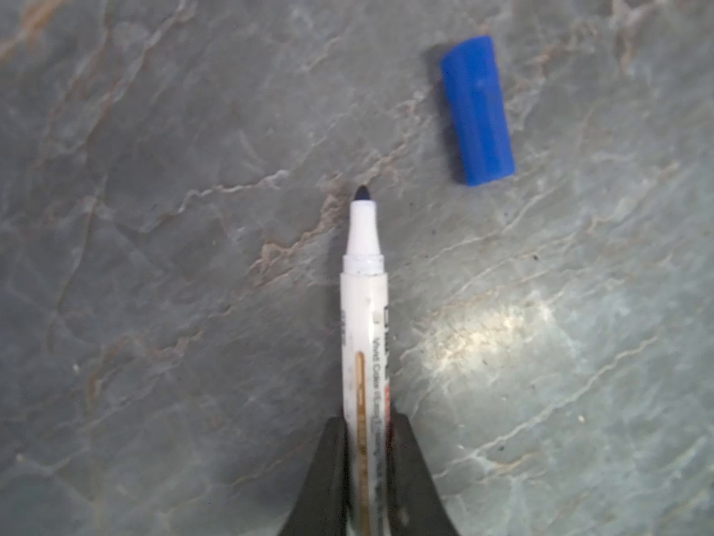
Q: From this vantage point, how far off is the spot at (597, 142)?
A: 9.2 cm
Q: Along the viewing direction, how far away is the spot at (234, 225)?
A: 9.2 cm
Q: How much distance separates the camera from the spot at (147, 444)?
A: 9.8 cm
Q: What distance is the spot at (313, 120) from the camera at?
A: 9.0 cm
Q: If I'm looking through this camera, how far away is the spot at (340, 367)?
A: 9.7 cm
